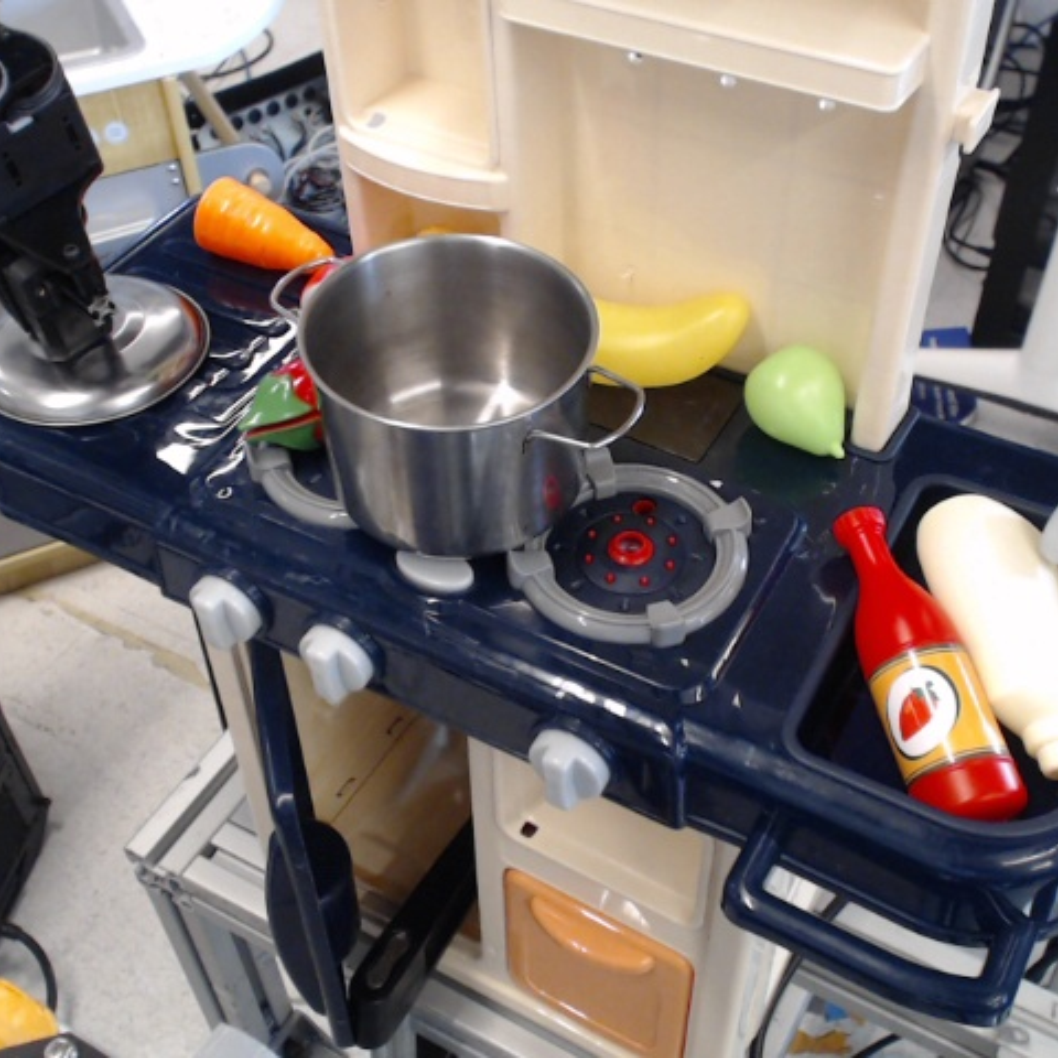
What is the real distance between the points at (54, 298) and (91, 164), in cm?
5.0
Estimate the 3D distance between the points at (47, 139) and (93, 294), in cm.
5.4
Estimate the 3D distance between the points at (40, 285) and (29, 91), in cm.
6.6
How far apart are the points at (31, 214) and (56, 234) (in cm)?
1.5
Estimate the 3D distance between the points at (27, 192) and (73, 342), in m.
0.063
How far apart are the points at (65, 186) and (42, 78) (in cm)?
4.1
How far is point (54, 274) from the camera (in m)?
0.476
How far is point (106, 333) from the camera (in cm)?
52.1
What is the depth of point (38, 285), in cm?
47.3
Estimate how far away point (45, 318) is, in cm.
48.5
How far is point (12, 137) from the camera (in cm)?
45.2
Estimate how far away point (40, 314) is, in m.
0.483
